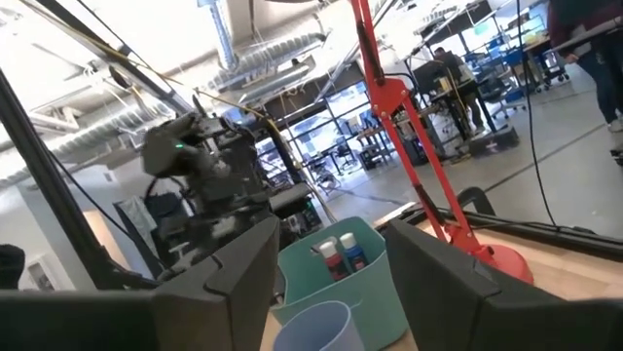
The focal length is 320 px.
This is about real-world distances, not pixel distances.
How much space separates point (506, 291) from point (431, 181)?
14.139ft

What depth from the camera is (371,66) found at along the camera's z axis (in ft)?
1.350

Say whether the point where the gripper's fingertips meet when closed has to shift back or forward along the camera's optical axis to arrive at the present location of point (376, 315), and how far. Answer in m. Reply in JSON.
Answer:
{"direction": "forward", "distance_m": 0.286}

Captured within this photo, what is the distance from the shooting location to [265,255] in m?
0.081

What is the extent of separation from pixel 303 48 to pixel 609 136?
145.78 inches

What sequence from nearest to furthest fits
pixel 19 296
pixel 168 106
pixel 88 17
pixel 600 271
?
pixel 19 296
pixel 600 271
pixel 88 17
pixel 168 106

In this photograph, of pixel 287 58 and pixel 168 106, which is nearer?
pixel 168 106

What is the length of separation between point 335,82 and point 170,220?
5.596 metres

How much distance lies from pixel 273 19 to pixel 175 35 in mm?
1357

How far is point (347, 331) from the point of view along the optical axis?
28.2cm

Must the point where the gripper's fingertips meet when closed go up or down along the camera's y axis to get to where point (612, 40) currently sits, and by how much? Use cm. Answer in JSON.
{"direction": "up", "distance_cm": 92.5}

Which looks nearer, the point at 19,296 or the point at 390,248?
the point at 19,296

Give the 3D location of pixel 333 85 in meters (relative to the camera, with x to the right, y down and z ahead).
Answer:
(0.438, -1.668, 5.703)

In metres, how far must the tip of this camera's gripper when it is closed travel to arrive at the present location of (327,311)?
0.262

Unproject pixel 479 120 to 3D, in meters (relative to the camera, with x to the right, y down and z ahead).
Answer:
(2.371, -0.797, 4.366)

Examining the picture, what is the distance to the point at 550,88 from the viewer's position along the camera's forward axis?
4.923 meters

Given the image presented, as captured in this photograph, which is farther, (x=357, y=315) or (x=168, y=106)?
(x=168, y=106)

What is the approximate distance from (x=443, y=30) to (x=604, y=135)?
10.268 ft

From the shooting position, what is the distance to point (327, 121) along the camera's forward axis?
5667 mm

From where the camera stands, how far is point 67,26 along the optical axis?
1810mm

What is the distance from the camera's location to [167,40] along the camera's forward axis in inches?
142.69

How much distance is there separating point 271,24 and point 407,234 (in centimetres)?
481.2

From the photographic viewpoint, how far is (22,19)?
2.640 meters

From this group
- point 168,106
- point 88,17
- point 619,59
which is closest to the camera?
point 88,17

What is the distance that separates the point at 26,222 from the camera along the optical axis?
4.289 metres

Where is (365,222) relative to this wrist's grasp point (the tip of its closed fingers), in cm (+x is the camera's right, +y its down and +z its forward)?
(9.2, 6.4, 46.8)

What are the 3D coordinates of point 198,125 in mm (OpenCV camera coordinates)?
(-190, -89, 538)
